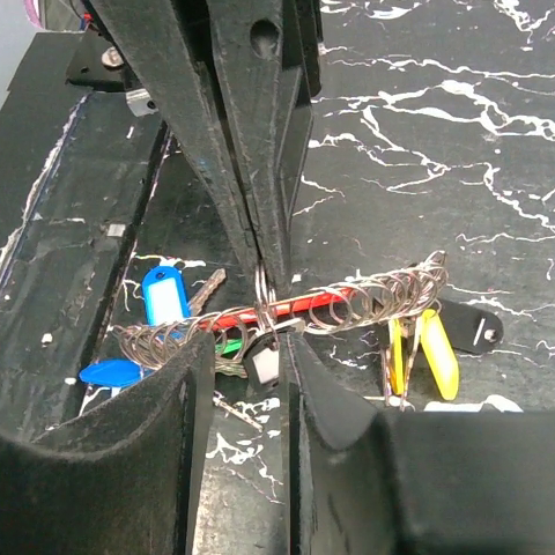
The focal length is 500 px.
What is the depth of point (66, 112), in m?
0.348
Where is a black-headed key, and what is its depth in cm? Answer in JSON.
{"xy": [473, 327], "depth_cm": 25.5}
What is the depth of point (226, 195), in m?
0.155
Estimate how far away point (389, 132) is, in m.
0.320
